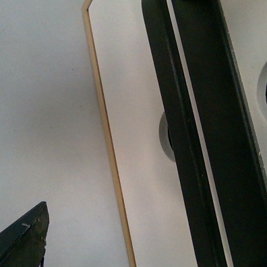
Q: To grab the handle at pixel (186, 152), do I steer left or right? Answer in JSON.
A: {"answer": "right"}
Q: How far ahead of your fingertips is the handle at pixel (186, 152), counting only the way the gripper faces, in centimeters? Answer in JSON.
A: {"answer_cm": 3.0}
